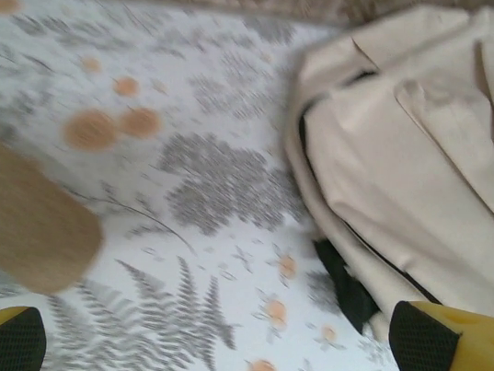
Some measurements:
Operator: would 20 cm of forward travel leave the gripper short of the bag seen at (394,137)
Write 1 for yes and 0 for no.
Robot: 1
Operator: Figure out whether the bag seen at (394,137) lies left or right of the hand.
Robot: Right.
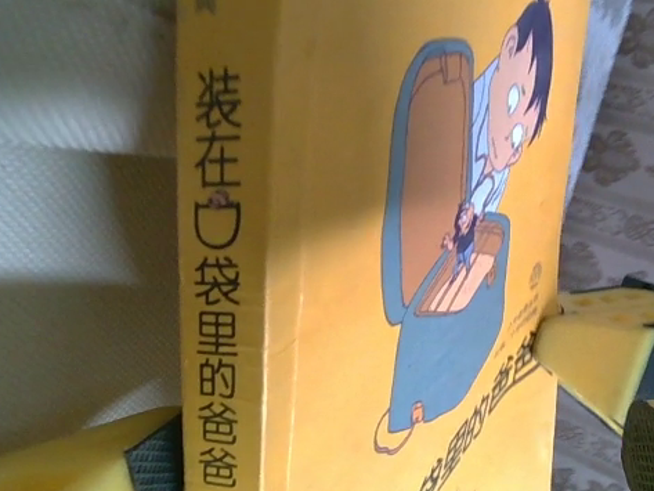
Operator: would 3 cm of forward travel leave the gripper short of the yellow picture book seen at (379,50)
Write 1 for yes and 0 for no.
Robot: 0
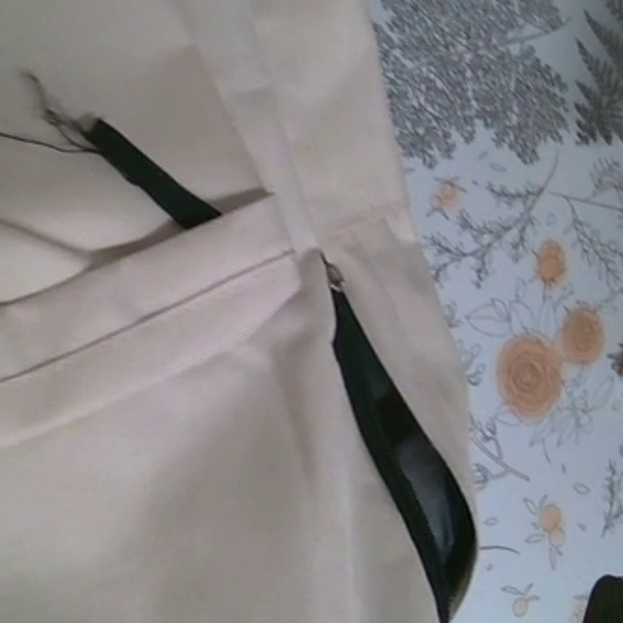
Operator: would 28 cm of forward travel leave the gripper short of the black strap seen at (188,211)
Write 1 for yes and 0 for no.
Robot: 0
